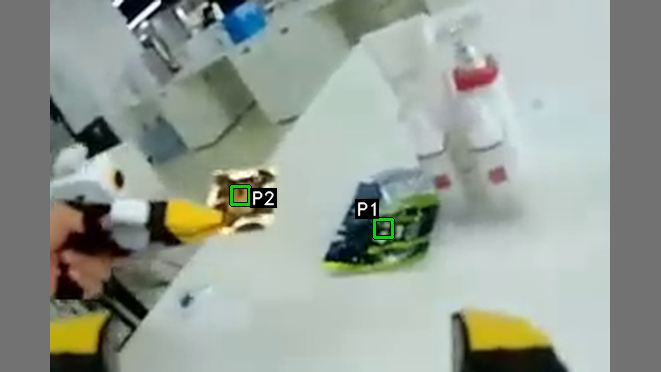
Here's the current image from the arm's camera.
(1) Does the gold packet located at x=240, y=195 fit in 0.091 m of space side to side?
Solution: Yes.
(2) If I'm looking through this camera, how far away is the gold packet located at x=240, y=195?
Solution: 0.332 m.
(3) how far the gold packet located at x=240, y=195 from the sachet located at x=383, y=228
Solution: 0.158 m.
